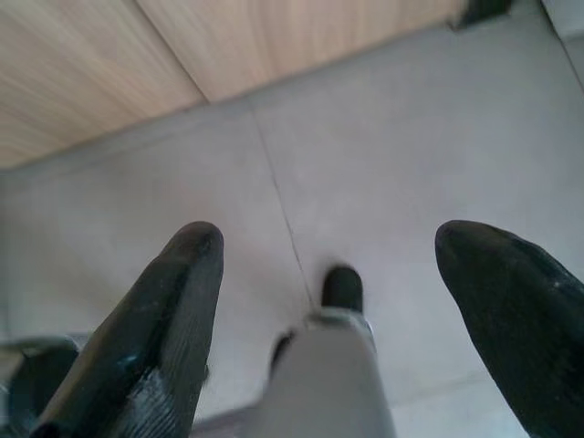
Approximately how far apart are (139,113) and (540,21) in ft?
2.41

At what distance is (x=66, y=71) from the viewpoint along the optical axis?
1.627ft

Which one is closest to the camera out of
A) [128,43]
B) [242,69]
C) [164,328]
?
[164,328]

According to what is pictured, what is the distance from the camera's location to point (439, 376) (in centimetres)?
58.1

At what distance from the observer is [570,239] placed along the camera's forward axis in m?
0.60

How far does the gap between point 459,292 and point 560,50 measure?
762 millimetres

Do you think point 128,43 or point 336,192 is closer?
point 128,43

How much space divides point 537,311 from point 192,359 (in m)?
0.06

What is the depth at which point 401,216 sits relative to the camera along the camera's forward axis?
627 millimetres

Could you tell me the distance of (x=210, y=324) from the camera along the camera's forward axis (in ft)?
0.29

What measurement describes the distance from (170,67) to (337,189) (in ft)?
1.09

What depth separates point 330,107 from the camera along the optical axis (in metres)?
0.66

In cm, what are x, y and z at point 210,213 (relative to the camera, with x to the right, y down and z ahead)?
(-14.5, 0.1, 66.7)

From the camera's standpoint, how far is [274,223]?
651mm

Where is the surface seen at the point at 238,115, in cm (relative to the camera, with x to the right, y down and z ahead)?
(-9.6, -17.8, 67.7)

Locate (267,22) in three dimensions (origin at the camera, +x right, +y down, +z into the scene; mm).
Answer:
(-33, -273, 527)

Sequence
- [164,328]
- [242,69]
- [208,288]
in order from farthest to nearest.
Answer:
[242,69], [208,288], [164,328]

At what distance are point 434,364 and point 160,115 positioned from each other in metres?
0.65

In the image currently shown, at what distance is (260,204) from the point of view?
658mm

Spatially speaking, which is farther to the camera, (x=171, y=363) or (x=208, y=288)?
(x=208, y=288)

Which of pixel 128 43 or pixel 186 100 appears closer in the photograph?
pixel 128 43

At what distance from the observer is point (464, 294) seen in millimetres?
88
